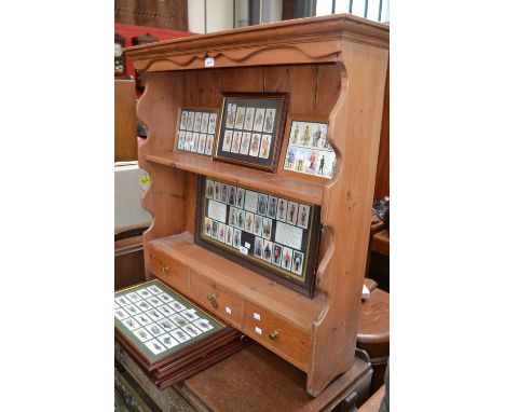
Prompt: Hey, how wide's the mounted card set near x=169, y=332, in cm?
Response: approximately 37.4 cm

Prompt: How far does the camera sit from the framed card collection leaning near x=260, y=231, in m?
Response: approximately 1.878 m

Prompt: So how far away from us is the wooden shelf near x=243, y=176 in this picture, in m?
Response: approximately 1.717 m

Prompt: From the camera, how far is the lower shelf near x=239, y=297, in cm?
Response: approximately 178.1 cm

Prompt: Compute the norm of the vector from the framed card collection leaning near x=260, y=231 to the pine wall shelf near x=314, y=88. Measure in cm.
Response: approximately 47.7 cm

